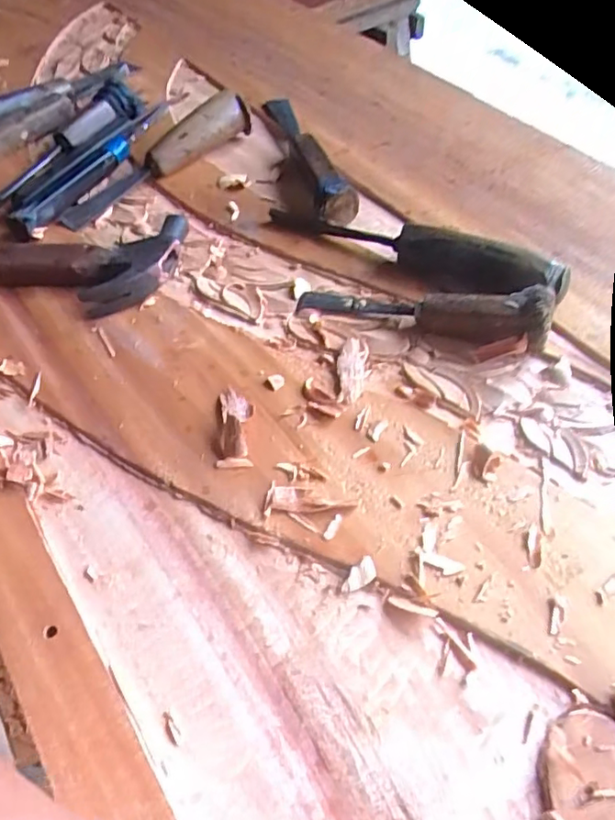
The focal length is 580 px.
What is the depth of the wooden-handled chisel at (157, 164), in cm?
53.8
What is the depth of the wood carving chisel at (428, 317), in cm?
40.9
